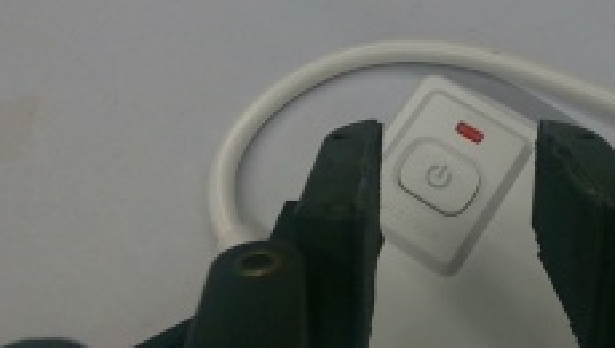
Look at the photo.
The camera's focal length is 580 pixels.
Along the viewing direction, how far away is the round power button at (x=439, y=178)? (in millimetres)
About 131 mm
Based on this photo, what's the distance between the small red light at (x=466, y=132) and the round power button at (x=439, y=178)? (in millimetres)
About 13 mm
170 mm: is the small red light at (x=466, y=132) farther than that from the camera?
No
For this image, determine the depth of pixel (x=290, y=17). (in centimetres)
About 18.8 cm
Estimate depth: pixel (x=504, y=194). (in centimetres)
About 12.8 cm
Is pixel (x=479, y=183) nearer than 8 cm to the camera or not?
No
